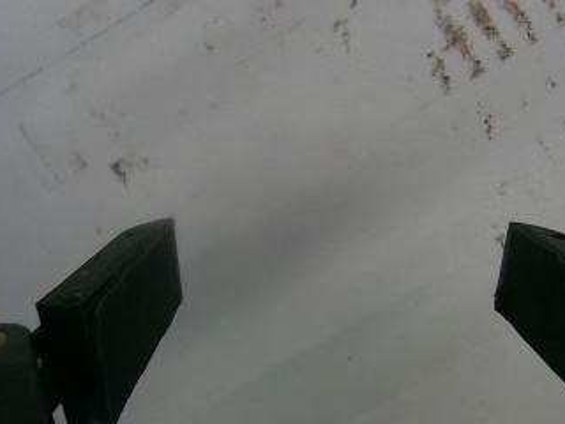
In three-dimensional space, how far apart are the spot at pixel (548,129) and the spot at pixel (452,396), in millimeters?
About 113 millimeters apart.
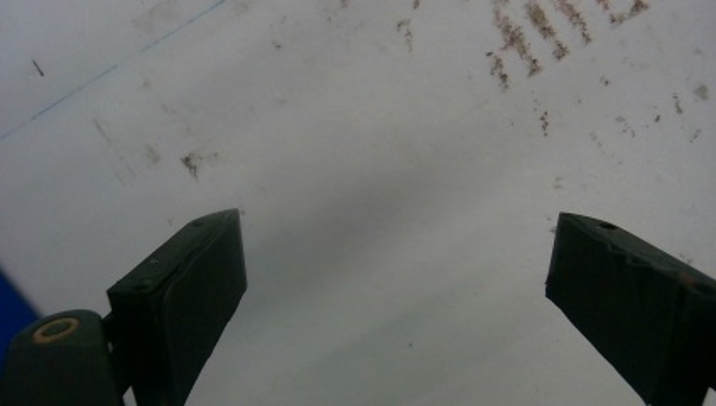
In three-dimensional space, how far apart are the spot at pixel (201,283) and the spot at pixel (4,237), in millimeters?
About 115 millimeters apart.
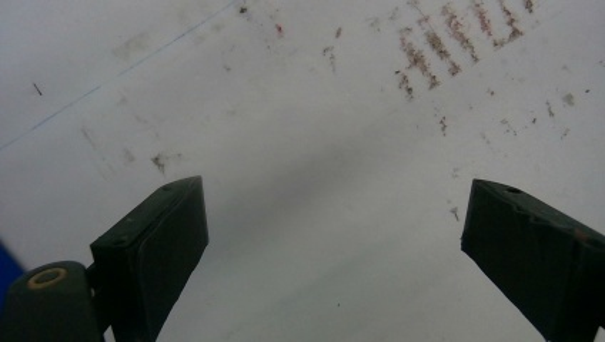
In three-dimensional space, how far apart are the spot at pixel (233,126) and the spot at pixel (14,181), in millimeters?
About 101 millimeters apart.
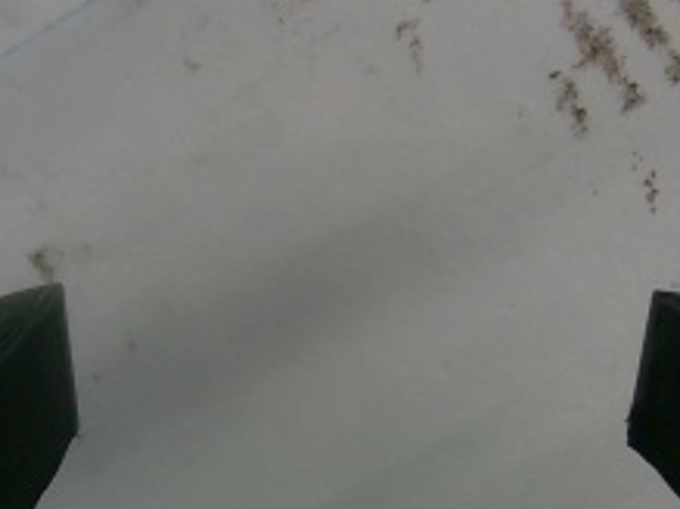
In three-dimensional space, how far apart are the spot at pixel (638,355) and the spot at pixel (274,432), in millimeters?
About 85 millimeters apart.
